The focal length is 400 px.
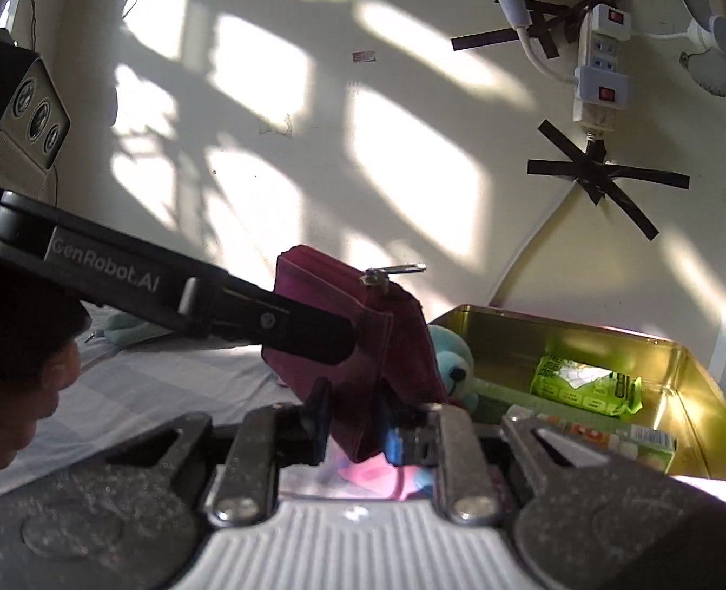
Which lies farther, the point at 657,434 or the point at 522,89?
the point at 522,89

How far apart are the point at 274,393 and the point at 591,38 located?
537 mm

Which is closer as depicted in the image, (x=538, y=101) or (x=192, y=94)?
(x=538, y=101)

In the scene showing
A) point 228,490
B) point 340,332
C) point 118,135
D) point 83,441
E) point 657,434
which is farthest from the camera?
point 118,135

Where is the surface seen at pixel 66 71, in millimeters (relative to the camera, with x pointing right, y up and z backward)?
(-672, 511, -619)

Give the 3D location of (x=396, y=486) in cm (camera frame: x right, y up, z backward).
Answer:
(2.2, -12.4, -24.1)

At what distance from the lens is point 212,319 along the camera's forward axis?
0.320 feet

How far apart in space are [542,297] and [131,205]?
2.303ft

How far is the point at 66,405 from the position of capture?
304mm

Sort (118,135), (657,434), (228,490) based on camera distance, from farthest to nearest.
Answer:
(118,135) → (657,434) → (228,490)

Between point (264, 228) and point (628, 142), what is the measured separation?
525 millimetres

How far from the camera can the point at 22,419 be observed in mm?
109

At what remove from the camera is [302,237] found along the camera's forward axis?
564 millimetres

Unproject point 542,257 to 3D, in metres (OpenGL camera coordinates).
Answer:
(0.230, 0.048, -0.476)

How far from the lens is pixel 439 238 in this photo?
510 millimetres

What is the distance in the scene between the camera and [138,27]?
0.547m

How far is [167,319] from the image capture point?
91mm

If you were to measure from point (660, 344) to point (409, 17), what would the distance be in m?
0.524

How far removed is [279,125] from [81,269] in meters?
0.508

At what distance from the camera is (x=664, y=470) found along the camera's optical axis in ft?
0.716

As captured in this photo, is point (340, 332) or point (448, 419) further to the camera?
point (340, 332)

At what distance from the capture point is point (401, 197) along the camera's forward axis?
51.0 cm

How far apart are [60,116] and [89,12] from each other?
2.778ft
